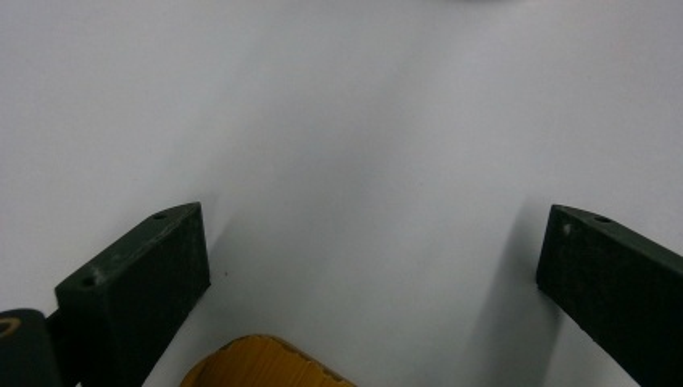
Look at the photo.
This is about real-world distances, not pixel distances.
point (406, 171) ↔ point (277, 137) distance	1.6 inches
greater camera distance (point (95, 79), point (140, 270))	Point (95, 79)
point (277, 137)/point (235, 358) farther from lens	Point (277, 137)
point (406, 171) camera depth	4.1 inches
point (488, 329) camera depth	3.6 inches
